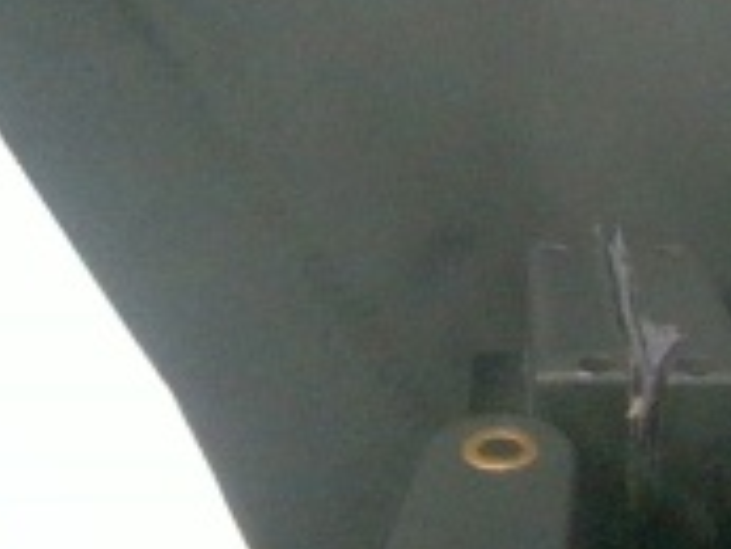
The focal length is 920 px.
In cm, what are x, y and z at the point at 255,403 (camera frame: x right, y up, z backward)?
(-1.4, -1.7, -12.7)

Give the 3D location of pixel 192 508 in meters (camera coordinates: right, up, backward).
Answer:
(-0.025, -0.035, -0.143)

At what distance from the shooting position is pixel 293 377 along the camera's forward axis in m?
0.127

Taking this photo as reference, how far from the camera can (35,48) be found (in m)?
0.188

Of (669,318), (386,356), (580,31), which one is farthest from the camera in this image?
(580,31)

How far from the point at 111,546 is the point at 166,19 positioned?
95mm

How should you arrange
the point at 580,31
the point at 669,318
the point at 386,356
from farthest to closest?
the point at 580,31
the point at 386,356
the point at 669,318

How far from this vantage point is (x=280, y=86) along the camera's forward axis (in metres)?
0.165

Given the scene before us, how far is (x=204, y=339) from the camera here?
137 millimetres

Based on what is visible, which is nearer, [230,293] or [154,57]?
[230,293]

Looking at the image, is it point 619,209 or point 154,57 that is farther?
point 154,57

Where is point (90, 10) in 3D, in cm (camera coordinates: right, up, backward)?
(-5.2, 5.1, -18.7)

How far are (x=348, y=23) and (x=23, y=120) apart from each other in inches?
2.52

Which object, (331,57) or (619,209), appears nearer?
(619,209)

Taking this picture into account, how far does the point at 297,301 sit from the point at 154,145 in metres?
0.051

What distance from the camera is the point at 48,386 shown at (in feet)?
0.527

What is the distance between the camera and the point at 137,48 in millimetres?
179

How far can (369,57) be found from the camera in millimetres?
163

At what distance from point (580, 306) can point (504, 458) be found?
0.020 m

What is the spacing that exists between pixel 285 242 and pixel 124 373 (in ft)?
0.120

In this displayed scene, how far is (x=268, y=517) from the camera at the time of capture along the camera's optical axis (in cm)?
11.7

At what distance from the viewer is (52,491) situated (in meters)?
0.153

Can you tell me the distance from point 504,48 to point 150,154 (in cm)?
6.4
